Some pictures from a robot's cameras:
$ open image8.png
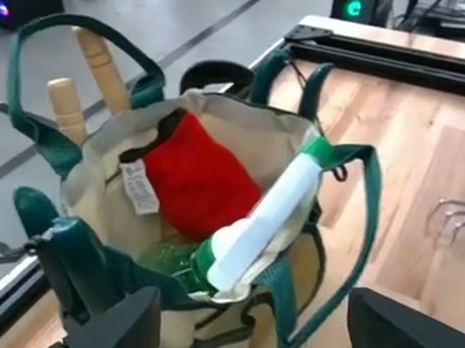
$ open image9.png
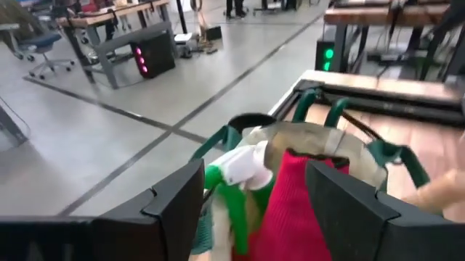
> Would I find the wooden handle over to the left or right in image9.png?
right
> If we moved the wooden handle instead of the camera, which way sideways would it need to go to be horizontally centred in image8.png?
right
